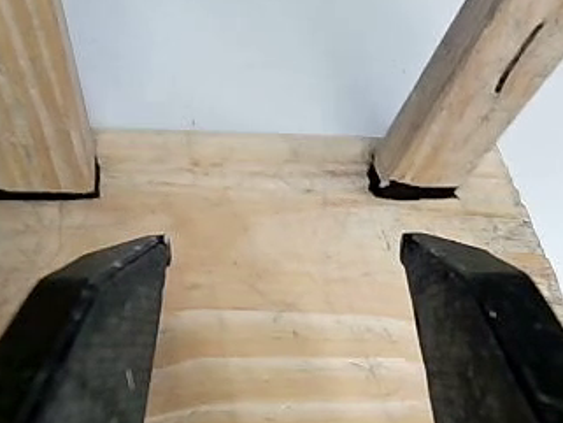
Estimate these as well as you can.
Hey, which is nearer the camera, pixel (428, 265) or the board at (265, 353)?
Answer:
pixel (428, 265)
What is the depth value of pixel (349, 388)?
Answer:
17 centimetres
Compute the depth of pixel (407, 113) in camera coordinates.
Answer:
21 centimetres
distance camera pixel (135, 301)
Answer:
8 centimetres
